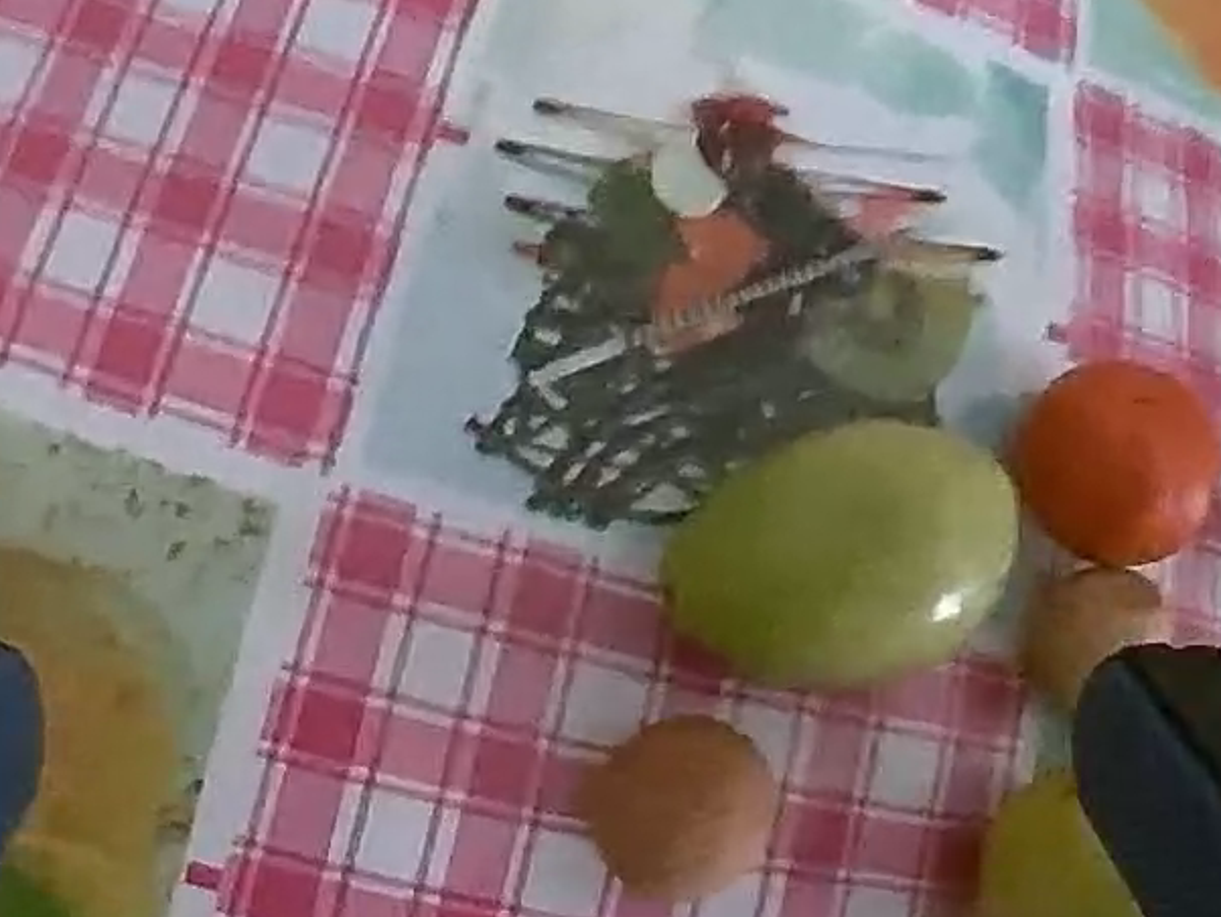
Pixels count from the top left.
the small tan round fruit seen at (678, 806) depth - 156 millimetres
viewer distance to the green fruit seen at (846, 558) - 162 millimetres
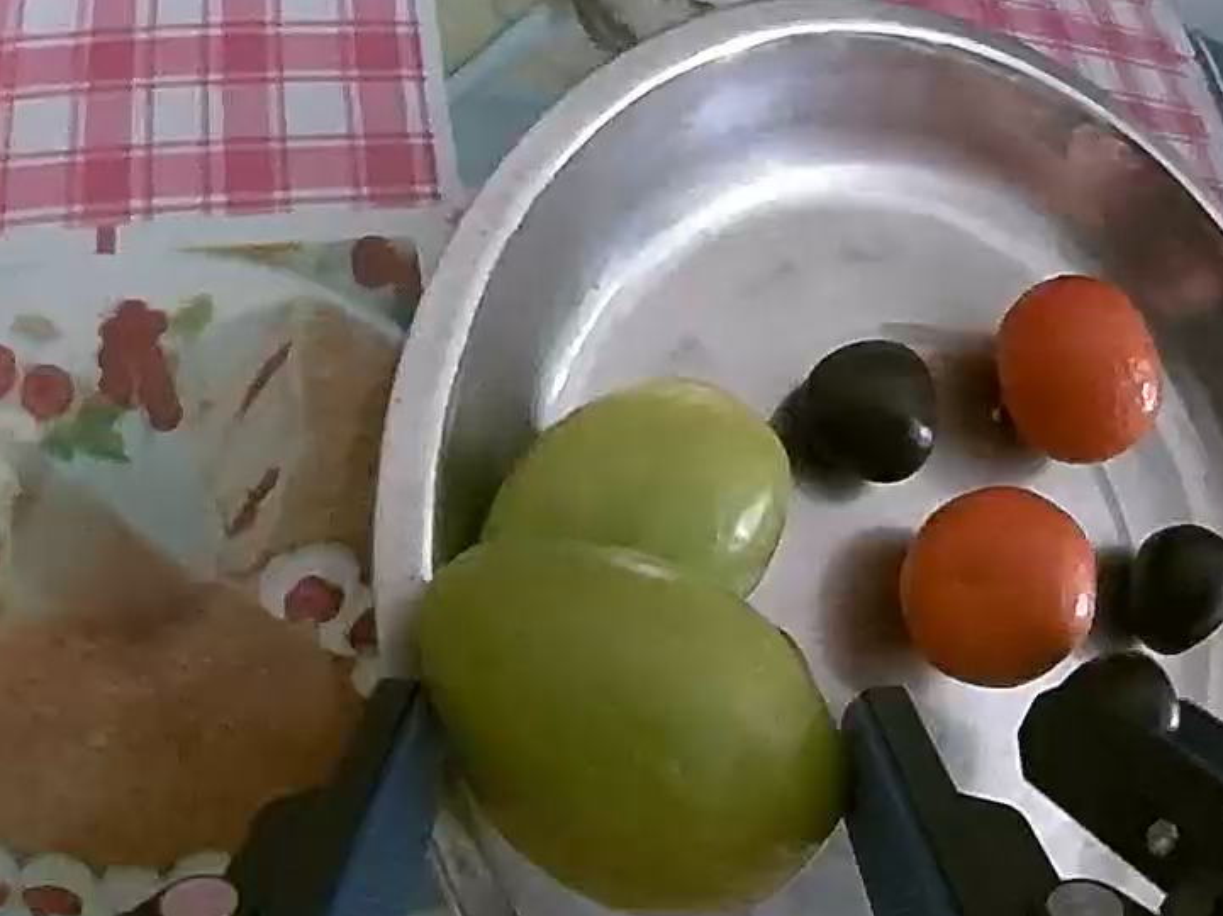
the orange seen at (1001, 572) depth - 172 millimetres
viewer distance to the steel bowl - 210 millimetres
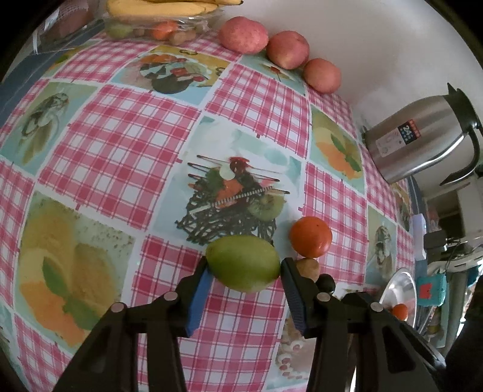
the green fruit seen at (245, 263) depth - 103 millimetres
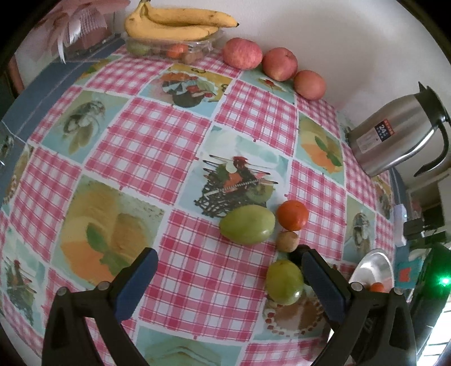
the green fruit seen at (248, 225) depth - 151 millimetres
